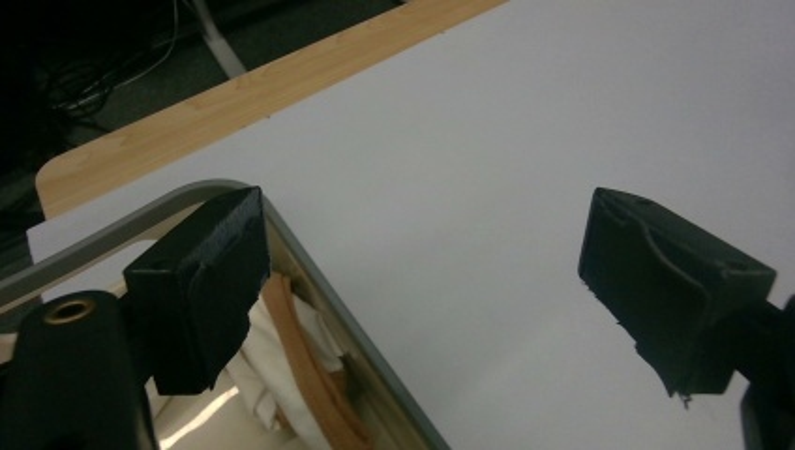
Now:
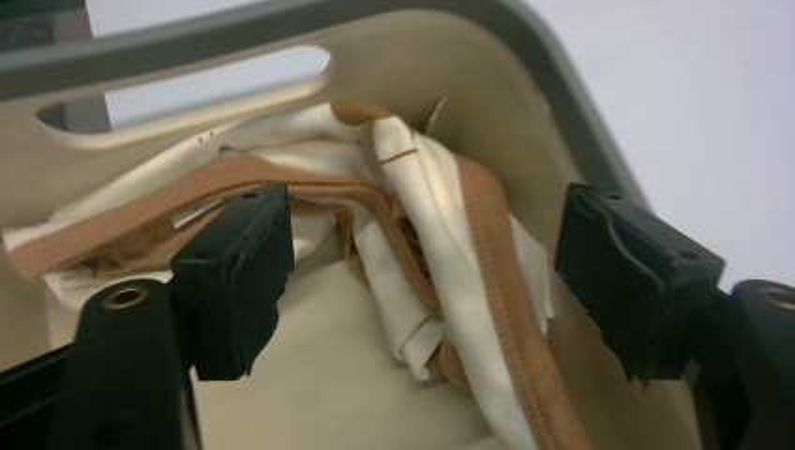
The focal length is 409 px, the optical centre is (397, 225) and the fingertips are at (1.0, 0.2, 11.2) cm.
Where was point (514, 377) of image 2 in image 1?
[306, 399]
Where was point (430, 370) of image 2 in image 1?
[278, 423]
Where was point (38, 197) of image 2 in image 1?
out of view
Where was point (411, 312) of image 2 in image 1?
[255, 388]
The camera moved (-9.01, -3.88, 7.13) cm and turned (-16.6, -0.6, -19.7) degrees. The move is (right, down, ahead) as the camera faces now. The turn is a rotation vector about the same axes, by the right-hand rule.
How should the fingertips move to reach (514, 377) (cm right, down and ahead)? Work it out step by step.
Match in image 1: (306, 399)
Lens distortion: small
Corrected for the turn = (306, 399) rotated by (16.6, 0.6, 19.7) degrees = (286, 237)
Parallax in x = 286 - 514 = -228 px
Pixels from centre = 286 - 397 = -111 px
Depth = (focal length * move right - pixels from centre * move ahead) / parallax = (409 * (-9.01) - (-111) * 7.13) / (-228) = (-3685.09 - (-791.43)) / (-228) = -2893.66 / (-228) = 12.7 cm
Right of the camera = (x - centre x) * depth / focal length = (514 - 397) * 12.7 / 409 = 3.6 cm
Down from the camera = (y - centre y) * depth / focal length = (377 - 225) * 12.7 / 409 = 4.7 cm
From the fingertips = (right, down, depth) - fingertips = (3.6, 4.7, 12.7) - (1.0, 0.2, 11.2) = (2.6, 4.5, 1.5) cm
If I closed now, would that point be between the fingertips? no
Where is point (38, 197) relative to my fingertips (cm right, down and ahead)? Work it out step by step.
Match in image 1: out of view, so can't triangulate
Depth by eye ≈ 13.5 cm
Right of the camera ≈ -12.0 cm
Down from the camera ≈ -0.9 cm
From the fingertips = (right, down, depth) - fingertips = (-12.0, -0.9, 13.5) - (1.0, 0.2, 11.2) = (-13.0, -1.1, 2.3) cm
If I closed now, would that point be between the fingertips? no
